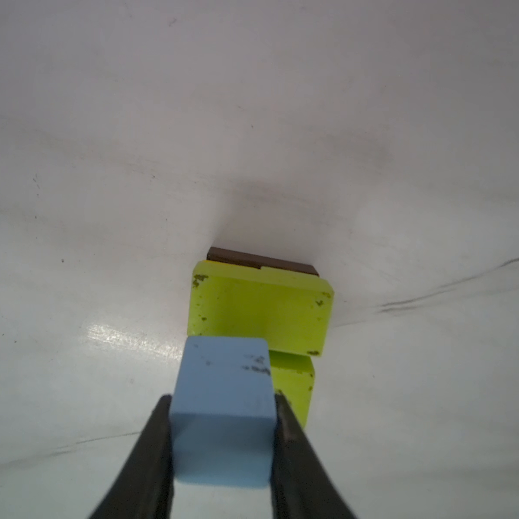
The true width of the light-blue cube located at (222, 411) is 3 cm.
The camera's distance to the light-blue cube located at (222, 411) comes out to 8 cm.
